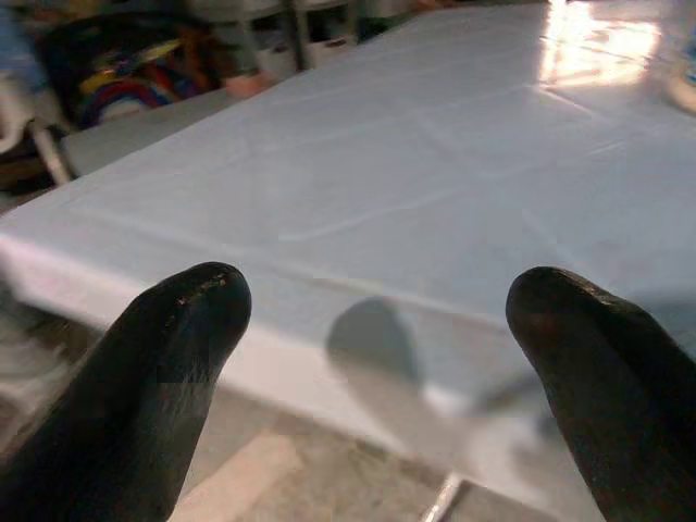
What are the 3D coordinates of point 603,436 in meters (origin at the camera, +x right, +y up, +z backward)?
(0.041, -0.029, -0.071)

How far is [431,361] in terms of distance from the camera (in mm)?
137

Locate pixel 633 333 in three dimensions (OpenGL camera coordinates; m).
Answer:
(0.045, -0.012, -0.070)

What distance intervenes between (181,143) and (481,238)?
0.249m

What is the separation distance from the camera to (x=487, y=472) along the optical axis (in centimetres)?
12.9

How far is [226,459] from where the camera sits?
0.920m

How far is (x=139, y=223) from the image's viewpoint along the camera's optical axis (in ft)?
0.765

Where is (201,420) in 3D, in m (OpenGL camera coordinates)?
(-0.027, -0.029, -0.080)

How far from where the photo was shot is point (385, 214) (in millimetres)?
211

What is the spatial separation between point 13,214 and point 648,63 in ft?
1.599

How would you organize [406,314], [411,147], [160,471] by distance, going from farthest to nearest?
[411,147], [406,314], [160,471]

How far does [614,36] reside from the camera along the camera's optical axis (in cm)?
46.8

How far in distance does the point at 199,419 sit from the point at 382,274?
0.346 ft

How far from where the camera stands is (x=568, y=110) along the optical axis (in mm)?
302

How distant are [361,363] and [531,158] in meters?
0.169

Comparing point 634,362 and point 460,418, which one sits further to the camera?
point 460,418

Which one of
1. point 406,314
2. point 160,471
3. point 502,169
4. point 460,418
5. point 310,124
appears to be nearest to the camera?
point 160,471

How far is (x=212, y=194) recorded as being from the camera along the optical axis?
0.834ft

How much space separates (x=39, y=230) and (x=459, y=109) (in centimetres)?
28.1

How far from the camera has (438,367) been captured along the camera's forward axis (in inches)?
5.32

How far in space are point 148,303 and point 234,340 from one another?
28mm

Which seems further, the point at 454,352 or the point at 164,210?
the point at 164,210

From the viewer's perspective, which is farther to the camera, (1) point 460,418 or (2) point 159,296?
(1) point 460,418
